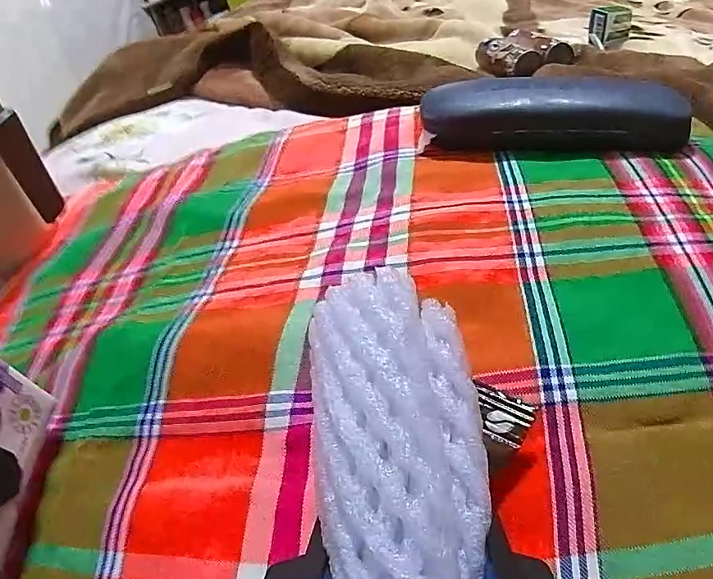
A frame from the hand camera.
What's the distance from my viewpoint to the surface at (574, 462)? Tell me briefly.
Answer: Roughly 11.3 centimetres.
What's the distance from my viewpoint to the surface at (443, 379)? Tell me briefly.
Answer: Roughly 10.5 centimetres.
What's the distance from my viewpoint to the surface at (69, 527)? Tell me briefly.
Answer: Roughly 13.7 centimetres.
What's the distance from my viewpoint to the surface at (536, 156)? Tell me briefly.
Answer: Roughly 23.4 centimetres.
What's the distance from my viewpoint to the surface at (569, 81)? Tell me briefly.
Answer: Roughly 24.5 centimetres.
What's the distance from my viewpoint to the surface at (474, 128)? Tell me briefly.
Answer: Roughly 24.5 centimetres.
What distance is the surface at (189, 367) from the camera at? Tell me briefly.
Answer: Maybe 17.5 centimetres.
